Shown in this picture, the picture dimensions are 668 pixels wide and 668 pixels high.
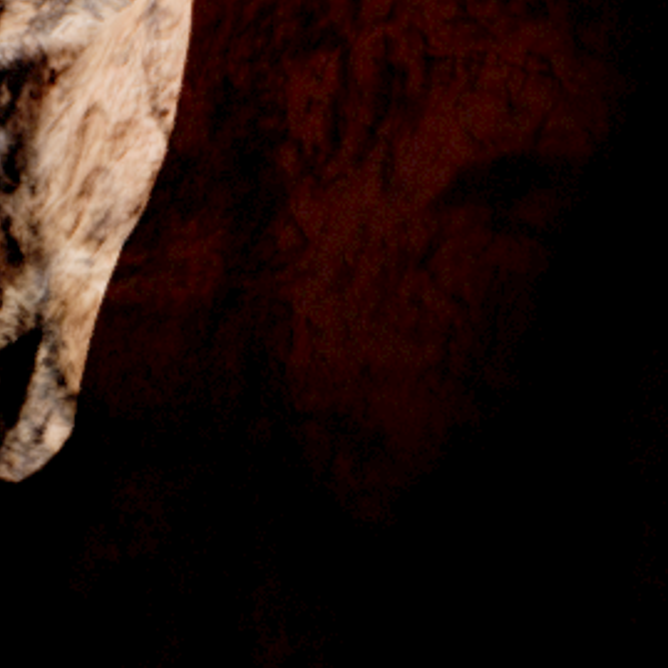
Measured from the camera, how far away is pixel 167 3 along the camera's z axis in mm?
4415

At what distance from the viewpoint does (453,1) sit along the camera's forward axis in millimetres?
2982

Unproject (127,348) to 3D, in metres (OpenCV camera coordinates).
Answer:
(-1.07, 0.08, 3.92)

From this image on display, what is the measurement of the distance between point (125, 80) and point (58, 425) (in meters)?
2.01

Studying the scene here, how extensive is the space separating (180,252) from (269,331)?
843mm

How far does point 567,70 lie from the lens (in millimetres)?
2547

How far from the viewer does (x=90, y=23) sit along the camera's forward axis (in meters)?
5.43

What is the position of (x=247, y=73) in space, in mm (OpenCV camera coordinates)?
(-459, -1262, 3931)

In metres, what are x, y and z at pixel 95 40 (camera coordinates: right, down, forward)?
(-1.63, -1.95, 5.23)

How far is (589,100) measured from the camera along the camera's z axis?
2478mm

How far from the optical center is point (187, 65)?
423 cm

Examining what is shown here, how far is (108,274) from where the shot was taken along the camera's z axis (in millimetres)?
4239

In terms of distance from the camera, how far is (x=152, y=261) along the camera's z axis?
3983 mm

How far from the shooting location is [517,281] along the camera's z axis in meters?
2.54
